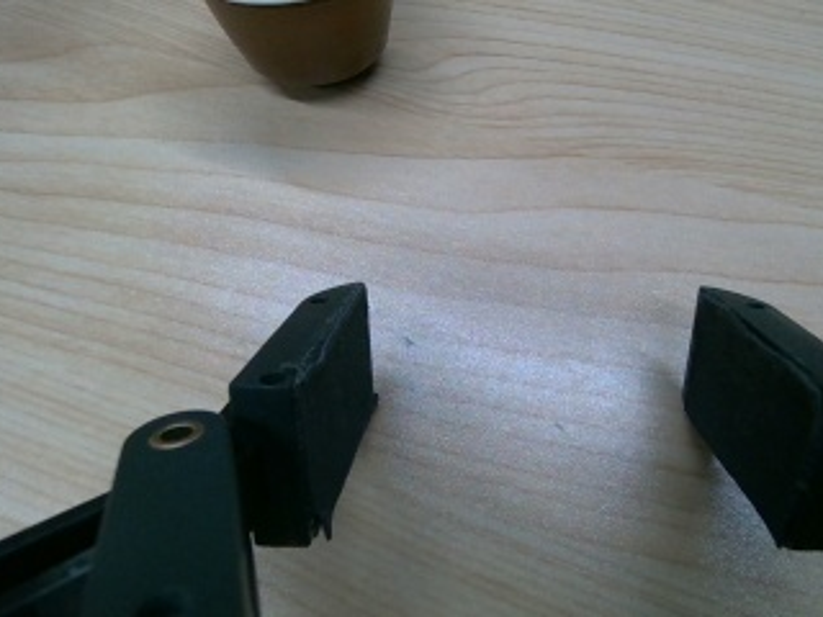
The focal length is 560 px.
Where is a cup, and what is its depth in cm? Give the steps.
Position in the image: (307, 39)
Edge pixels: (237, 47), (384, 47)
Apparent size = 384 - 237 = 147 px
True size ≈ 3.4 cm
Distance from the camera = focal length × true size / apparent size = 560 × 3.4 / 147 = 13.0 cm
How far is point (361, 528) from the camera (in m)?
0.095
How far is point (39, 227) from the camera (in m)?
0.125
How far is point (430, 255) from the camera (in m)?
0.122
